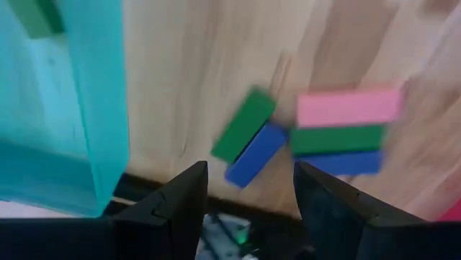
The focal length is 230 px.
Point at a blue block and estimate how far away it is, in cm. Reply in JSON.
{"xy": [257, 152], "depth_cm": 21.7}
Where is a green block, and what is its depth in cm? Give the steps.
Location: (243, 124)
Endpoints: (223, 160), (267, 93)
Apparent span = √((267 − 223)² + (160 − 93)²) = 80 px
Physical span ≈ 7.7 cm
Distance from the camera = focal length × physical span / apparent span = 230 × 7.7 / 80 = 22.1 cm
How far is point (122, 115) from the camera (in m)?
0.214
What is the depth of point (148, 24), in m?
0.180
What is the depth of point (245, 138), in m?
0.215
